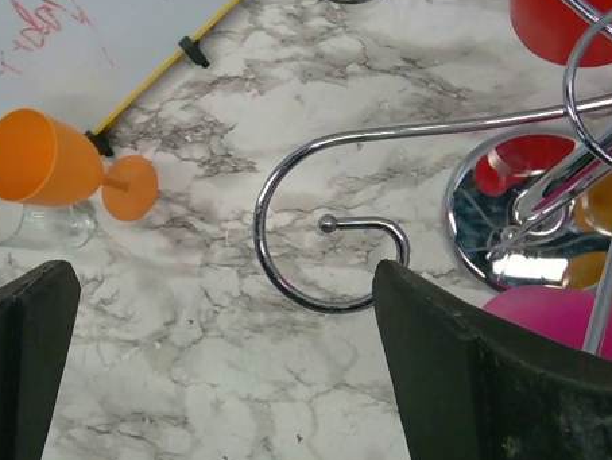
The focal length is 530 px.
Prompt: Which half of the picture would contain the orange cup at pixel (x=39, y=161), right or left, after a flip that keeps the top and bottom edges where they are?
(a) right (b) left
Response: a

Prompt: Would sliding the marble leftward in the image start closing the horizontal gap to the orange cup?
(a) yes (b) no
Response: a

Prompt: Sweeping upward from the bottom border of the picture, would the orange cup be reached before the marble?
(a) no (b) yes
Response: a

